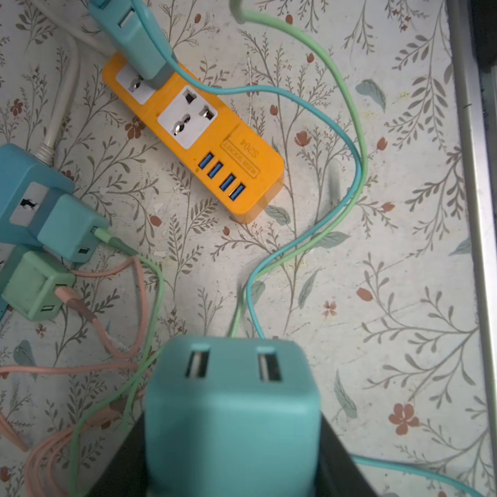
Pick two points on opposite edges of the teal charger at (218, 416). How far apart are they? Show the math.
Physical span: about 4.2 cm
Edge pixels: (144, 416), (321, 416)
Span in the image = 321 - 144 = 177 px
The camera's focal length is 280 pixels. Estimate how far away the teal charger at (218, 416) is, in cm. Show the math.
Distance = focal length * physical span / span in the image = 280 * 4.2 / 177 = 6.6 cm
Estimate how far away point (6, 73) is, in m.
0.271
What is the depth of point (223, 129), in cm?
19.5
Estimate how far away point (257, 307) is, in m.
0.210
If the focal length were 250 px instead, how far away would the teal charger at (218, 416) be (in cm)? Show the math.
Distance = focal length * physical span / span in the image = 250 * 4.2 / 177 = 5.9 cm
